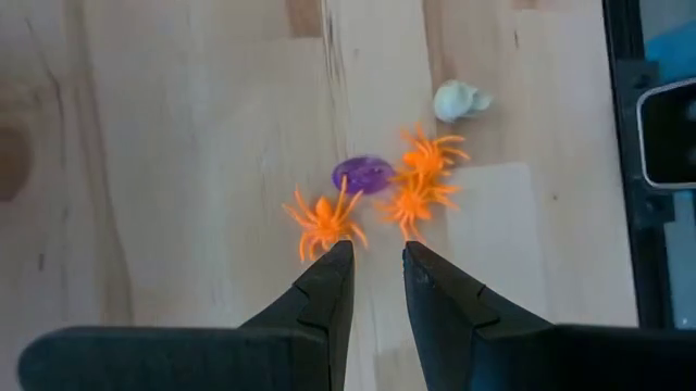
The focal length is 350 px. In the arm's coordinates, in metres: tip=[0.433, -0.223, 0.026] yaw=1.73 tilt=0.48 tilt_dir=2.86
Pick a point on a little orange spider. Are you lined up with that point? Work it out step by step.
Little orange spider: at (327, 226)
Spot straight below the gripper: (360, 252)
Offset right in the picture ~ -0.014 m
Offset up in the picture ~ 0.010 m
Picture right, in the arm's axes = (cos(yaw), sin(yaw)) = (cos(1.73), sin(1.73)) = (-0.159, 0.987)
Picture up, in the arm's axes = (-sin(yaw), cos(yaw)) = (-0.987, -0.159)
Move = offset right * picture right + offset up * picture up = -0.014 * (-0.159, 0.987) + 0.010 * (-0.987, -0.159) = (-0.008, -0.015) m
Goal = tip + move = (0.433, -0.223) + (-0.008, -0.015) = (0.425, -0.238) m
Length of the move = sqrt((-0.008)**2 + (-0.015)**2) = 0.017 m
Lined up (within 0.02 m)? 0.017 < 0.02, so yes
